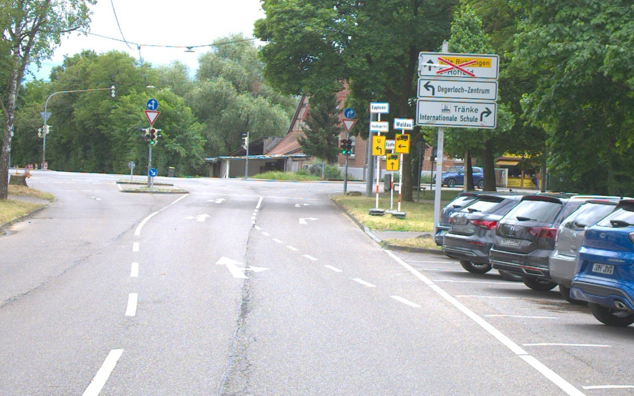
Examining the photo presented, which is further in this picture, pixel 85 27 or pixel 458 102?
pixel 85 27

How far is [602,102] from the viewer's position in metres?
31.6

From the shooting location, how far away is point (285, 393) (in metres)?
10.00

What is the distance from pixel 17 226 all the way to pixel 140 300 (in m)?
18.9

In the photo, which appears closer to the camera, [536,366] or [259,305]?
[536,366]

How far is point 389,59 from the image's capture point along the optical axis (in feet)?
202

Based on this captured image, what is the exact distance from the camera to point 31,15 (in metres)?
42.9

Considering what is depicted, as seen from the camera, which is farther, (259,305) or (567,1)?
(567,1)

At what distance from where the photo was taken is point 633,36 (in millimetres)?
27014

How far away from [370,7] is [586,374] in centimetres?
4497

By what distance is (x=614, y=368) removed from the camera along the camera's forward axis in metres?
11.5

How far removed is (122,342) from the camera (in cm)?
1315

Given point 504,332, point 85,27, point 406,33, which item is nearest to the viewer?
point 504,332

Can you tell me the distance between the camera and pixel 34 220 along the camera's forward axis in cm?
3806

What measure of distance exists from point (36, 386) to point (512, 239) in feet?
32.8

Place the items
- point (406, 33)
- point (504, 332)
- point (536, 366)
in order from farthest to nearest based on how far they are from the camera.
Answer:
1. point (406, 33)
2. point (504, 332)
3. point (536, 366)

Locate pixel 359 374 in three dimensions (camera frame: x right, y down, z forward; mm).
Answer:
(339, 1393, 10909)

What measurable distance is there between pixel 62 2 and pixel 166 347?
3311cm

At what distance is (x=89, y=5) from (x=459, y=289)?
3229 cm

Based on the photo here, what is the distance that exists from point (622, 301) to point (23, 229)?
2302 centimetres

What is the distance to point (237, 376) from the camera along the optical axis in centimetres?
1073

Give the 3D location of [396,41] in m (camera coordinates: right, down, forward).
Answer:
(3.19, -6.20, 54.87)

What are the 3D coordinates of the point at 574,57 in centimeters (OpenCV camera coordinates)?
(579, -314, 3085)
